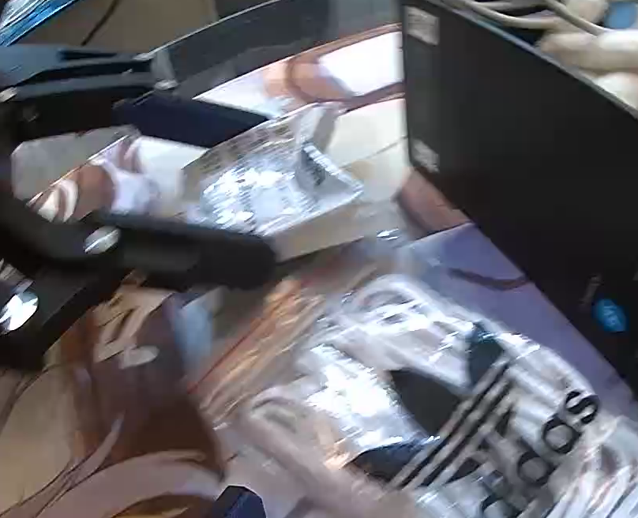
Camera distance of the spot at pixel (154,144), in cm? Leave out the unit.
23.8
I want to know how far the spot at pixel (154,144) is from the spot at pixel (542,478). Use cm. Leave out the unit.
22.9
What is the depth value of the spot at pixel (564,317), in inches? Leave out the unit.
5.1
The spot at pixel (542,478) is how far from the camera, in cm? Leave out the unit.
8.6
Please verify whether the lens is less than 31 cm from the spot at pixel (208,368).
Yes
